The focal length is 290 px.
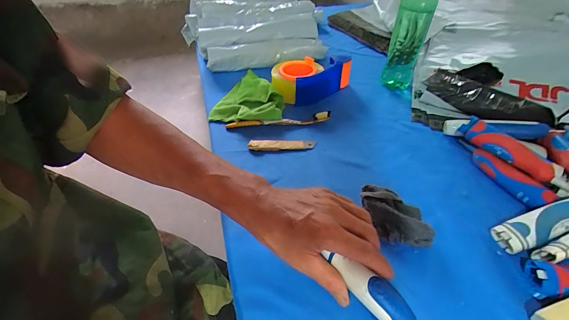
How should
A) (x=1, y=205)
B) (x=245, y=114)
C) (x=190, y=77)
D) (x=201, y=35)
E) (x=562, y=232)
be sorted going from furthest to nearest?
(x=190, y=77) → (x=201, y=35) → (x=245, y=114) → (x=562, y=232) → (x=1, y=205)

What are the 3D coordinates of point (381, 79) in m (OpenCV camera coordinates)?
(0.208, -0.173, 0.616)

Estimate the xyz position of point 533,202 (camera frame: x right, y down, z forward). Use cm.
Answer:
(32.5, 5.6, 37.3)

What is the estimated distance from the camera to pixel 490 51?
0.648 metres

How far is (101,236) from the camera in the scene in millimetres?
381

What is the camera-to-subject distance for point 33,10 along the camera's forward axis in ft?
0.708

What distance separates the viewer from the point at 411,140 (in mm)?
487

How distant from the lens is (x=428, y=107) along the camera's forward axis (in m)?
0.552

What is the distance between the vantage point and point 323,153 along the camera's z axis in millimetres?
460

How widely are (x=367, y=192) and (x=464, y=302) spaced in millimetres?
150

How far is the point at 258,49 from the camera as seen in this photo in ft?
2.123

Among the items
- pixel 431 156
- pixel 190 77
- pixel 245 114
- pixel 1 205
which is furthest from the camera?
pixel 190 77

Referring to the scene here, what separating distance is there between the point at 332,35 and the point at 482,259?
0.699 m

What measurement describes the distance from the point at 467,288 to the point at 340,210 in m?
0.167

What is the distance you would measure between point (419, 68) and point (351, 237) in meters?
0.520

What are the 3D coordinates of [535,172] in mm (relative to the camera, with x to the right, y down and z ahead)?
(337, 17, 383)

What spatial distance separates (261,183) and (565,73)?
65.3 cm

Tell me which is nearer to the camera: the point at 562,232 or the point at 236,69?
the point at 562,232

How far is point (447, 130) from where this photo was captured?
489 millimetres

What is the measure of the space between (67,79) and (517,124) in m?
0.591

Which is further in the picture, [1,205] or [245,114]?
[245,114]

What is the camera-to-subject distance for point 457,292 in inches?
12.08

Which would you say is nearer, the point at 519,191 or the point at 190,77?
the point at 519,191
